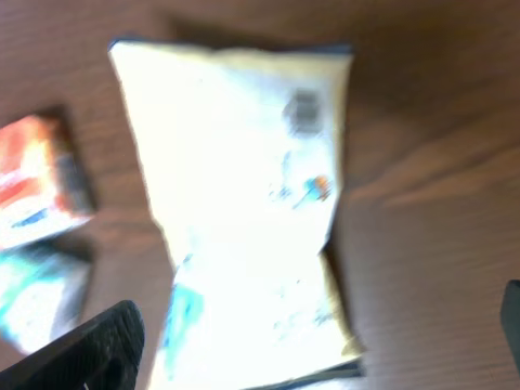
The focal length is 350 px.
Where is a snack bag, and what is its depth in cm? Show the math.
Position in the image: (25, 177)
Edges: (4, 127), (45, 236)
Span in pixels = sqrt((45 - 4)**2 + (236 - 127)**2) = 116 px
True span ~ 7.3 cm
Depth = focal length * true span / span in pixels = 350 * 7.3 / 116 = 22.0 cm
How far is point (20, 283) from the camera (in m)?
0.22
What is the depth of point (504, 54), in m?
0.21
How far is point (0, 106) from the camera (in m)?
0.25
